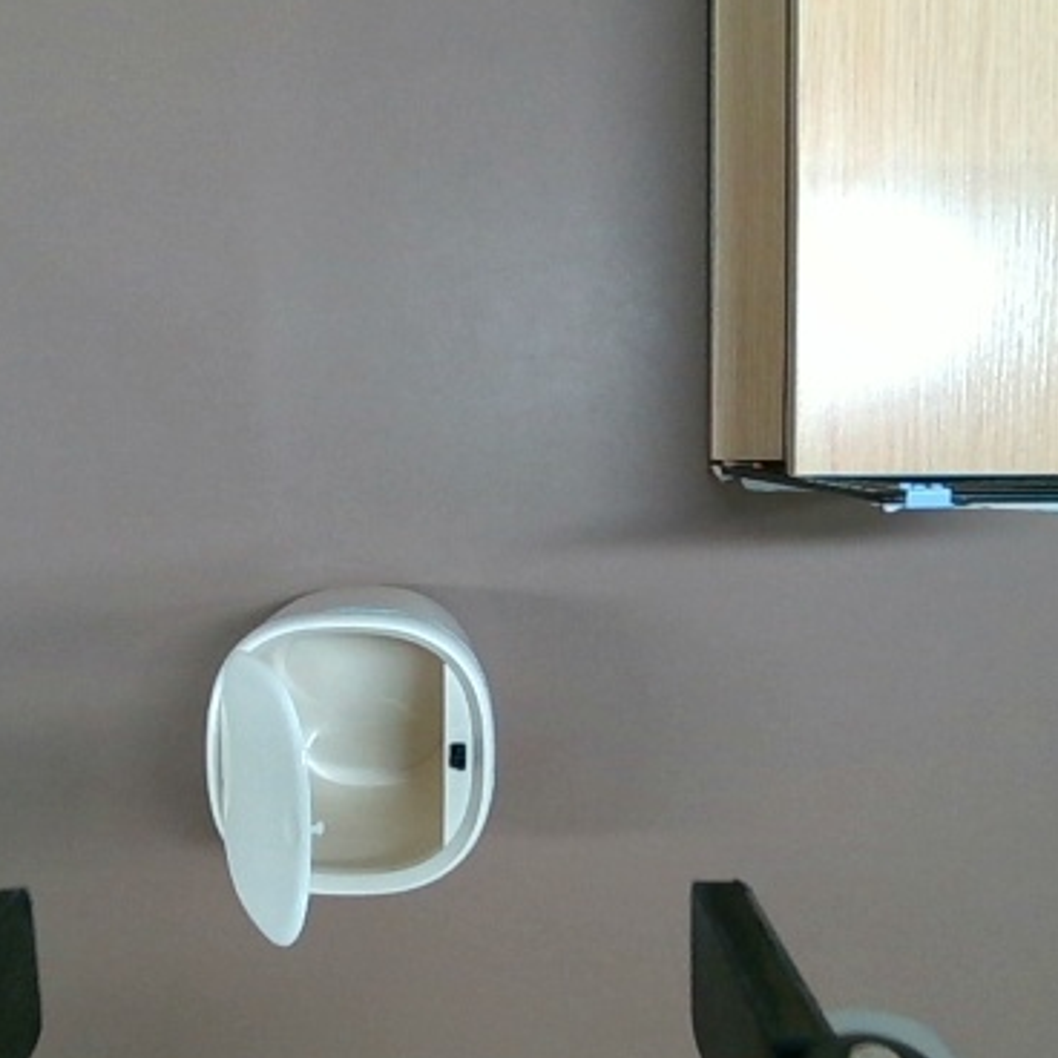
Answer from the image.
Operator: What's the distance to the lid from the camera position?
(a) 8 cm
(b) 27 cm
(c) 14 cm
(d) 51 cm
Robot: (d) 51 cm
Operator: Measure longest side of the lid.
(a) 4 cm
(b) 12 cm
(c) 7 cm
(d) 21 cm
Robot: (b) 12 cm
